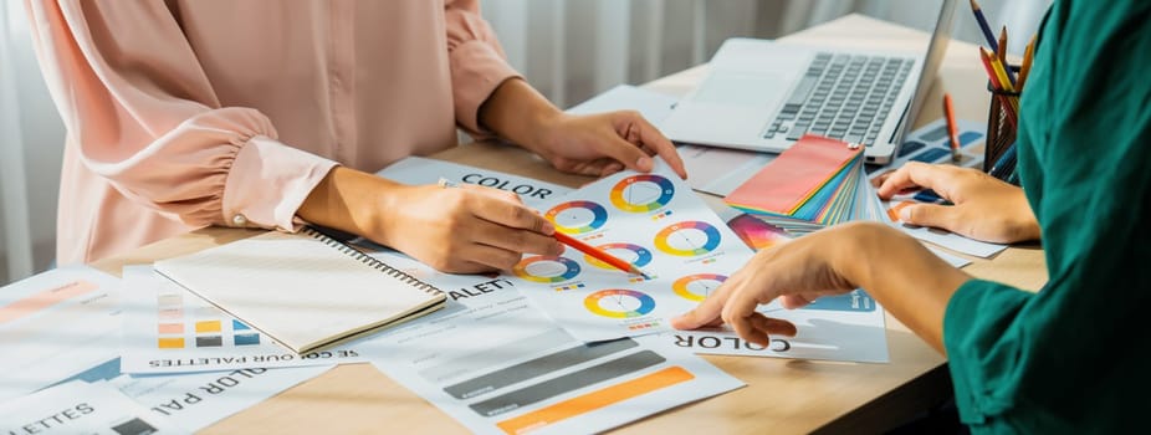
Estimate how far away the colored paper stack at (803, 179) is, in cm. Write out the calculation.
Opposite edges: (725, 196), (864, 216)
Physical size: about 15.3 cm
Size in pixels = sqrt((864 - 725)^2 + (216 - 196)^2) = 140 px
Focal length: about 1240 px
Distance = focal length * physical size / size in pixels = 1240 * 15.3 / 140 = 135.5 cm
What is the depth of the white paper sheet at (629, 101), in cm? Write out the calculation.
Opposite edges: (567, 111), (678, 99)
Physical size: about 14.9 cm
Size in pixels = sqrt((678 - 567)^2 + (111 - 99)^2) = 112 px
Distance = focal length * physical size / size in pixels = 1240 * 14.9 / 112 = 165.0 cm
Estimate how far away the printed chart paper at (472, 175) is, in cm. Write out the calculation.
Opposite edges: (387, 166), (561, 195)
Physical size: about 20.6 cm
Size in pixels = sqrt((561 - 387)^2 + (195 - 166)^2) = 176 px
Distance = focal length * physical size / size in pixels = 1240 * 20.6 / 176 = 145.1 cm
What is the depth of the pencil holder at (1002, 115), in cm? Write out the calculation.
Opposite edges: (1007, 65), (1000, 179)
Physical size: about 12.7 cm
Size in pixels = sqrt((1007 - 1000)^2 + (179 - 65)^2) = 114 px
Distance = focal length * physical size / size in pixels = 1240 * 12.7 / 114 = 138.1 cm
